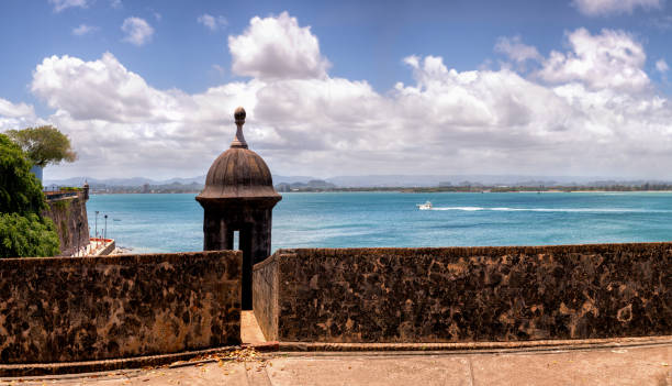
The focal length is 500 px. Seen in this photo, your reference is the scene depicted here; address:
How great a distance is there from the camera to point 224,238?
11.2 meters

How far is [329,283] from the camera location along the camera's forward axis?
22.4 ft

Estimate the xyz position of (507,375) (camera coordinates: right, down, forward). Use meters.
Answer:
(2.04, 2.17, 5.92)

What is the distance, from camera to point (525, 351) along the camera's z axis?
22.0 feet

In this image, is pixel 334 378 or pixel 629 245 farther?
pixel 629 245

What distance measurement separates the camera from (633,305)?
6996 millimetres

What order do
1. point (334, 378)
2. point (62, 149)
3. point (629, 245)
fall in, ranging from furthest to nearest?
1. point (62, 149)
2. point (629, 245)
3. point (334, 378)

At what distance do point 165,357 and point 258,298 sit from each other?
2819 millimetres

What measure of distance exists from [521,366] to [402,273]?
186 centimetres

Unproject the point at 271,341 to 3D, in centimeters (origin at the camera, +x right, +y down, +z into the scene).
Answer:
(-90, 209, 702)

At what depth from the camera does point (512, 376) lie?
19.3ft

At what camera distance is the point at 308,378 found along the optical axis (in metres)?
5.91

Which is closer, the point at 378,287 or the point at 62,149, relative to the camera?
the point at 378,287

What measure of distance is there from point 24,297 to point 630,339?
8044 millimetres

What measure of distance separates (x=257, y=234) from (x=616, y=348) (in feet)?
24.1

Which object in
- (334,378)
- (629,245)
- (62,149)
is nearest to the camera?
(334,378)

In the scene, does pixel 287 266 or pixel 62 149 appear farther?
pixel 62 149

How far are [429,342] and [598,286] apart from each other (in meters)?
2.52

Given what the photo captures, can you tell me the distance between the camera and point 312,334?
681 centimetres

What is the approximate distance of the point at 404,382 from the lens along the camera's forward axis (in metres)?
5.79

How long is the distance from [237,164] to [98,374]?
605cm

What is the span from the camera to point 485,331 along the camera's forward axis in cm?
688

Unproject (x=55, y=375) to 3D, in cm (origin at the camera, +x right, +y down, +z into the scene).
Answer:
(-345, 224, 613)
